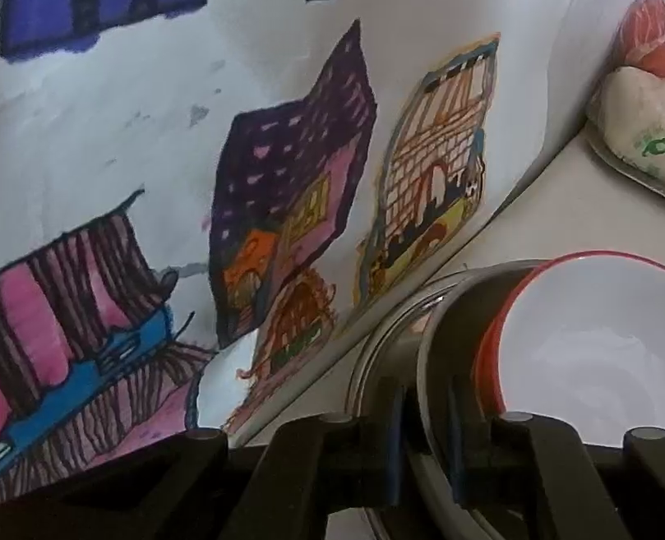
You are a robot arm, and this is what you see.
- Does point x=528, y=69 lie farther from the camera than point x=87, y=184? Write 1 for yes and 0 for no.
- 1
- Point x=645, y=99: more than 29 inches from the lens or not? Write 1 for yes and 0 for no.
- 0
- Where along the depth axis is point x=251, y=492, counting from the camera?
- Approx. 3.1 inches.
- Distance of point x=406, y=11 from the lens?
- Approx. 5.2 inches.
